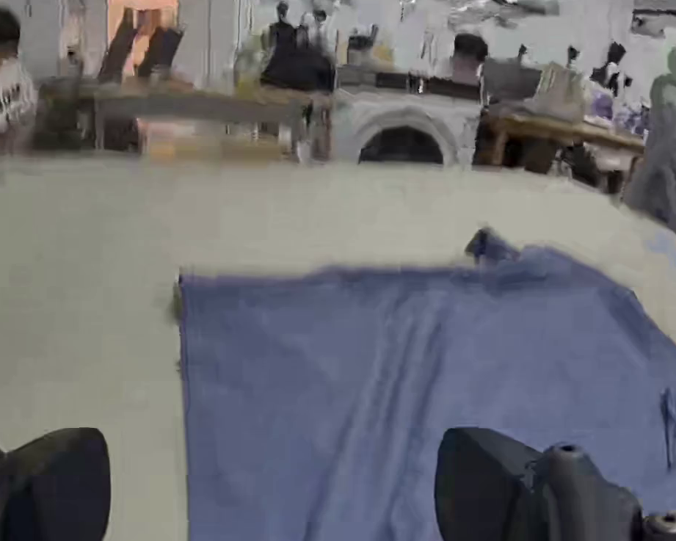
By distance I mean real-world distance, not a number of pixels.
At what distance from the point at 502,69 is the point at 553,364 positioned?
1776 mm

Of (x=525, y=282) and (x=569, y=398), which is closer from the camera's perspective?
(x=569, y=398)

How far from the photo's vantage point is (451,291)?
1.792 feet

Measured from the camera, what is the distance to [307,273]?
53.8 cm

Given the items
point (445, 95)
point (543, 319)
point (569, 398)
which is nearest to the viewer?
point (569, 398)

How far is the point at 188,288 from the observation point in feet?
1.503

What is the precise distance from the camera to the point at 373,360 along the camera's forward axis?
41.3cm

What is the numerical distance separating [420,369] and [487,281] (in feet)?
0.737

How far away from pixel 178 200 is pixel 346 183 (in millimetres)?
414

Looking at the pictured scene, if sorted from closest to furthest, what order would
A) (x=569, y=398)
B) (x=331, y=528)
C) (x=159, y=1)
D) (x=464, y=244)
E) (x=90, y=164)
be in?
(x=331, y=528) → (x=569, y=398) → (x=464, y=244) → (x=90, y=164) → (x=159, y=1)

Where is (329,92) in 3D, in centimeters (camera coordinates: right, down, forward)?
(-1.5, -62.6, 138.6)

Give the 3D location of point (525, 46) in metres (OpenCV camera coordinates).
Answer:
(3.242, -3.567, 5.880)

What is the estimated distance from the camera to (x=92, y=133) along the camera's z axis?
135.4 cm

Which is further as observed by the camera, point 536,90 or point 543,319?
point 536,90

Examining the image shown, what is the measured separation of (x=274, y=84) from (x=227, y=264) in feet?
3.212

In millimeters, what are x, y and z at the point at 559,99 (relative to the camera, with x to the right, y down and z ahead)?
(969, -695, 1543)

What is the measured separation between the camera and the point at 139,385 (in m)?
0.339

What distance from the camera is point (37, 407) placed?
28.6 cm

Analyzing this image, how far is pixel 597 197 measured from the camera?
1.213 metres

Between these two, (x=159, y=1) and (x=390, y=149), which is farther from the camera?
(x=159, y=1)

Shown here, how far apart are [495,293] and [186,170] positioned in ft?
2.534

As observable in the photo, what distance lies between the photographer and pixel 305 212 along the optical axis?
2.573ft

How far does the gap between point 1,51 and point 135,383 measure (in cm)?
185.6
